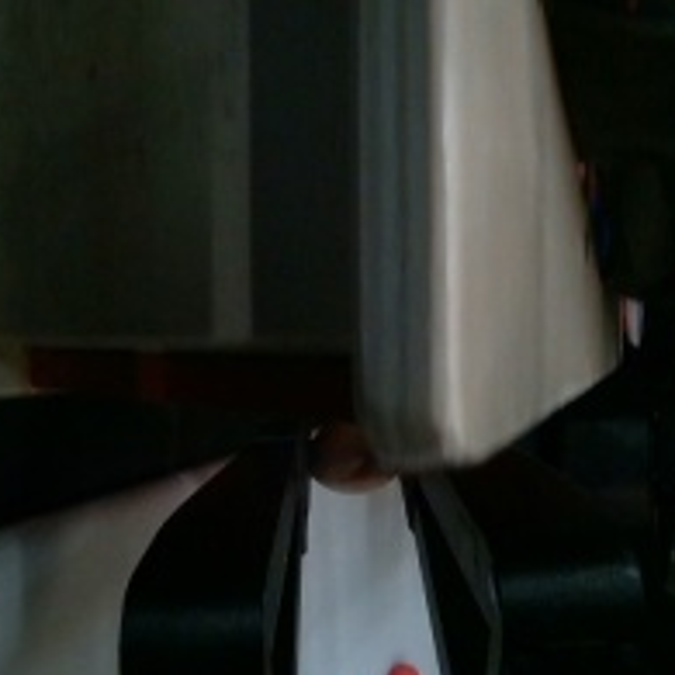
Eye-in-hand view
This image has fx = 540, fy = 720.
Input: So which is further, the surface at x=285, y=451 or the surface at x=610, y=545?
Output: surface at x=285, y=451
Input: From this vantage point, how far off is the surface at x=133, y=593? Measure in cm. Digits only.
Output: 7.2
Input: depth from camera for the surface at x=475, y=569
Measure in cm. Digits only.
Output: 8.0
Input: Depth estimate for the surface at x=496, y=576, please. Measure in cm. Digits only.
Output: 7.3
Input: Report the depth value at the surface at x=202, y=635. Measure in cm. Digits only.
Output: 7.0
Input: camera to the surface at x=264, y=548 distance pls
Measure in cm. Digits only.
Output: 8.0
